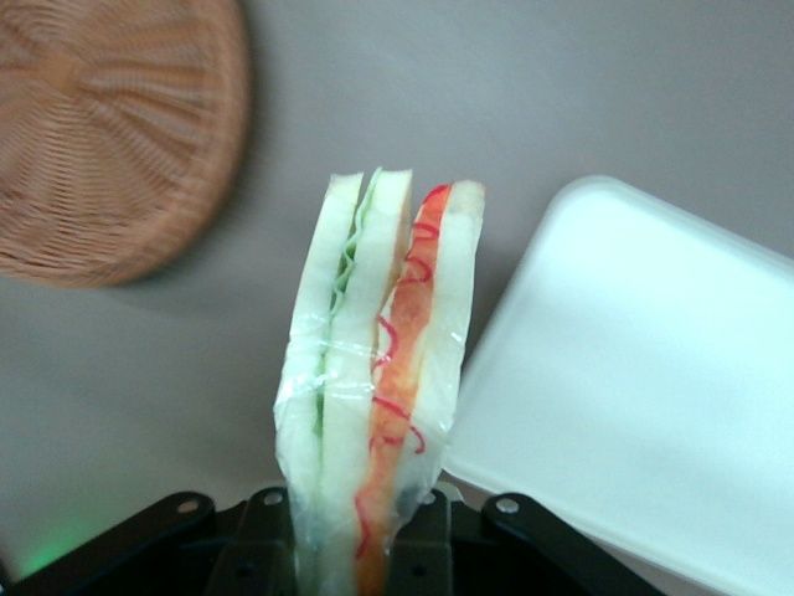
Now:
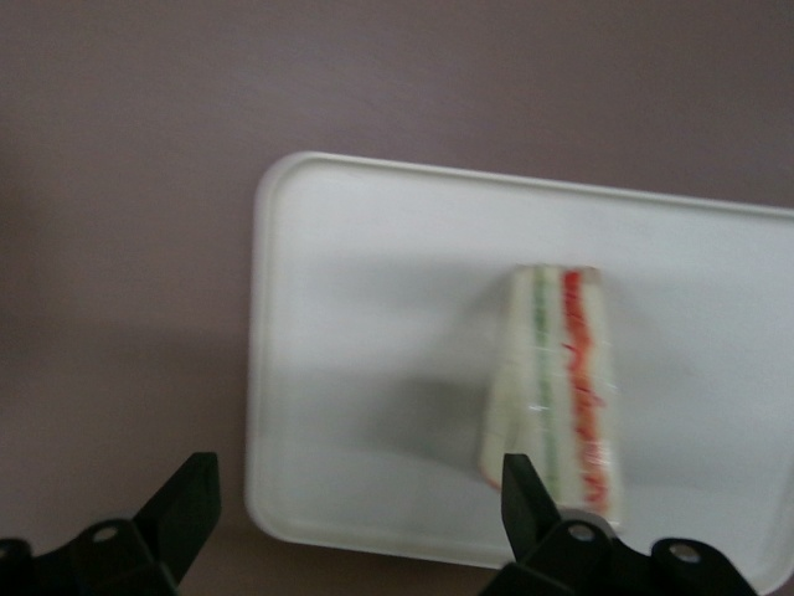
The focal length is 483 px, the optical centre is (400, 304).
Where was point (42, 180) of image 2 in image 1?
[366, 125]
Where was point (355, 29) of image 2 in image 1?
[688, 86]
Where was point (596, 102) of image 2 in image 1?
out of view
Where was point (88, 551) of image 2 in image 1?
on the gripper
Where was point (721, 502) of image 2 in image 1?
out of view
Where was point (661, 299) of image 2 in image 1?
out of view
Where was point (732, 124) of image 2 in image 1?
out of view
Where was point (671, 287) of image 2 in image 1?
out of view
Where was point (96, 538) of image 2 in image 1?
on the gripper
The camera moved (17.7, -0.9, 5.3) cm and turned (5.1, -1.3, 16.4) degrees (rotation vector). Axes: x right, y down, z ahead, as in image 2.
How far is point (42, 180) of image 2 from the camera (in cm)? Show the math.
Same point in image 1: (366, 125)
Lens distortion: small
Without the rotation = (366, 125) rotated by (-5.1, 1.3, -16.4) degrees = (336, 187)
Parallax in x = 336 − 42 = 294 px
Pixels from centre = 336 − 400 = -64 px
Depth = (focal length × move right − pixels from centre × move ahead) / parallax = (483 × 17.7 − (-64) × 5.3) / 294 = (8549.1 − (-339.2)) / 294 = 8888.3 / 294 = 30.2 cm
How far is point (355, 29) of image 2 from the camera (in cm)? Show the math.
Same point in image 1: (688, 86)
Lens distortion: small
Without the rotation = (688, 86) rotated by (-5.1, 1.3, -16.4) degrees = (625, 63)
Parallax in x = 625 − 355 = 270 px
Pixels from centre = 625 − 400 = 225 px
Depth = (focal length × move right − pixels from centre × move ahead) / parallax = (483 × 17.7 − 225 × 5.3) / 270 = (8549.1 − 1192.5) / 270 = 7356.6 / 270 = 27.2 cm
